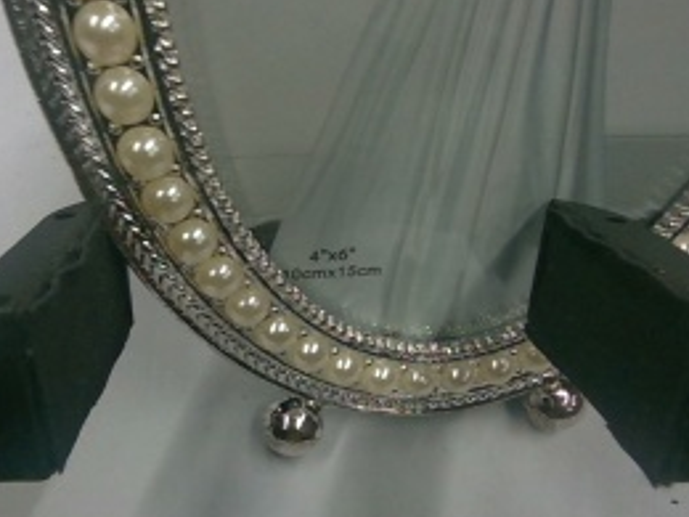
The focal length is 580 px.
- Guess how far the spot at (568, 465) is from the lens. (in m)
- About 0.13 m.
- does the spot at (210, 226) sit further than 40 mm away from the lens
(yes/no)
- Yes.
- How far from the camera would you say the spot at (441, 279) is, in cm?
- About 10 cm.
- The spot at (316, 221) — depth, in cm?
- About 9 cm.
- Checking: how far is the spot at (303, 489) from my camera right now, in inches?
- About 5 in.
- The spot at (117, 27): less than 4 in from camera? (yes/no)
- Yes.
